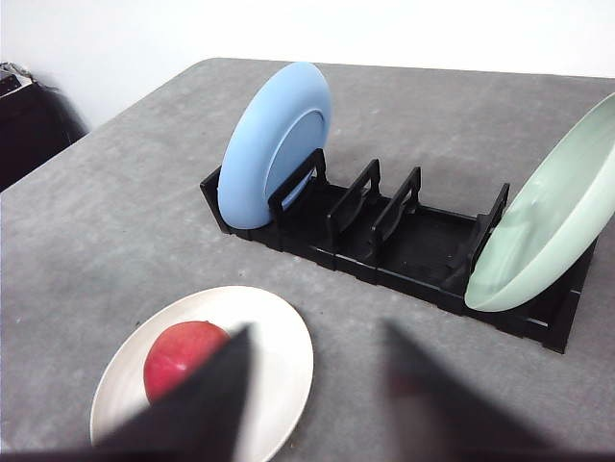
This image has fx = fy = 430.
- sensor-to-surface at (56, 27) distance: 132.7 cm.
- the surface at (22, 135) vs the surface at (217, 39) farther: The surface at (22, 135).
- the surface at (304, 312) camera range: 45.0 cm.
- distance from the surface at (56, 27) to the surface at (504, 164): 139.5 cm.
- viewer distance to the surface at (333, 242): 45.7 cm.
